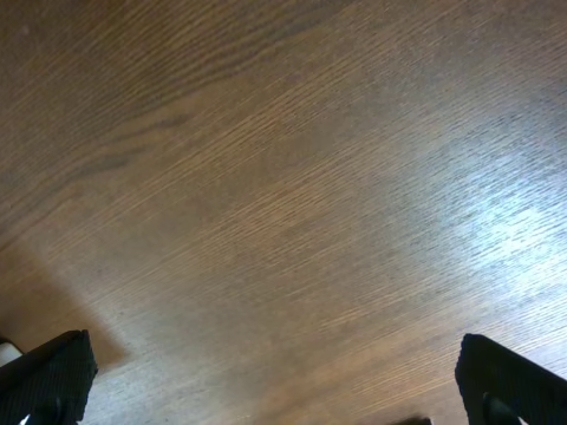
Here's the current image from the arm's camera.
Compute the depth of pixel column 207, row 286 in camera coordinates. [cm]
29.2 centimetres.

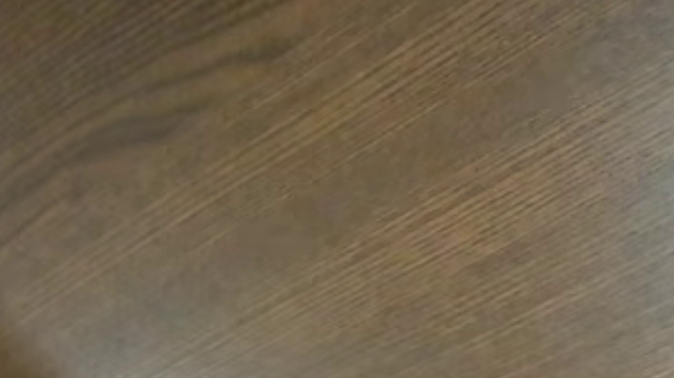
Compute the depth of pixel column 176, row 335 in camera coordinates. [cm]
30.3 centimetres.

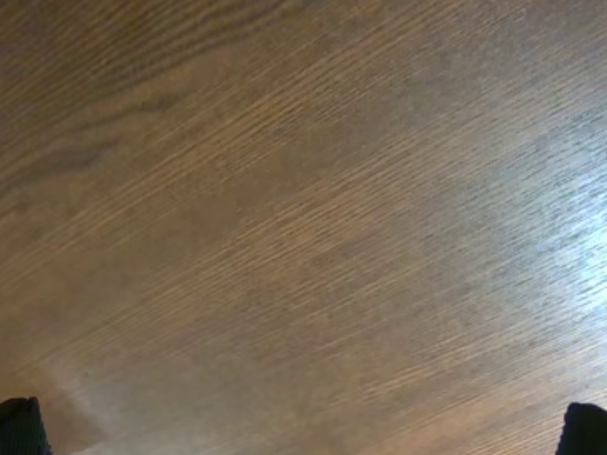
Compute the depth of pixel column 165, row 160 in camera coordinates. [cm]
25.4 centimetres.

